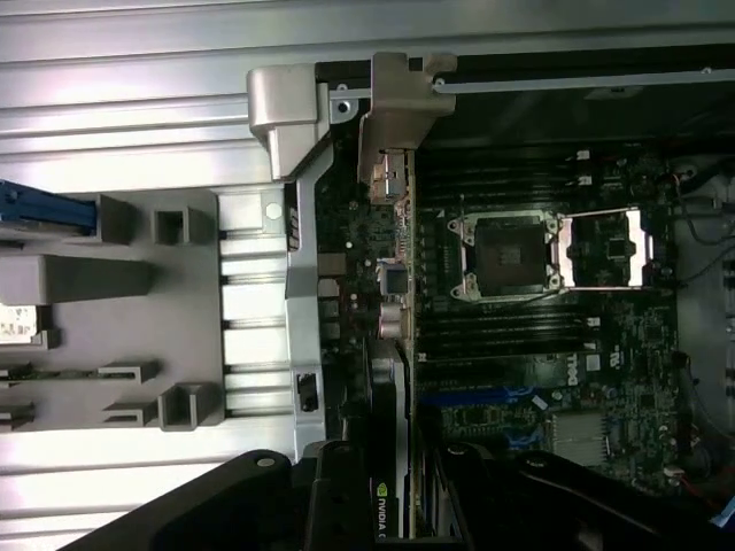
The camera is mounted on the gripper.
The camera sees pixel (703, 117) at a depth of 0.312 metres.
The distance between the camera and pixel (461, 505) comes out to 0.084 metres.
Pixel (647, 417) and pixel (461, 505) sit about 0.382 metres from each other.
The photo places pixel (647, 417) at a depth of 0.385 metres.
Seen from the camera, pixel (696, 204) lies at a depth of 0.393 metres.
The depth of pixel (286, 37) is 0.391 metres.
